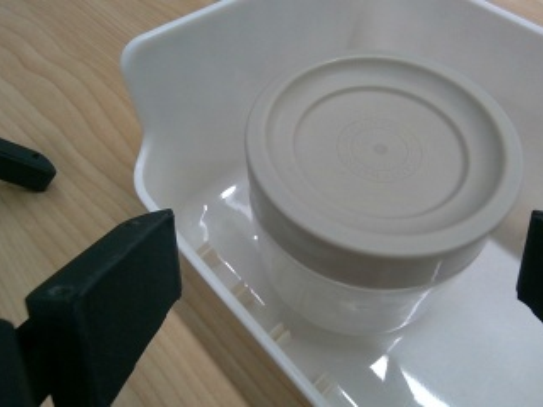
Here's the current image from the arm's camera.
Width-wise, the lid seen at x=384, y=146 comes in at 2.9 inches.
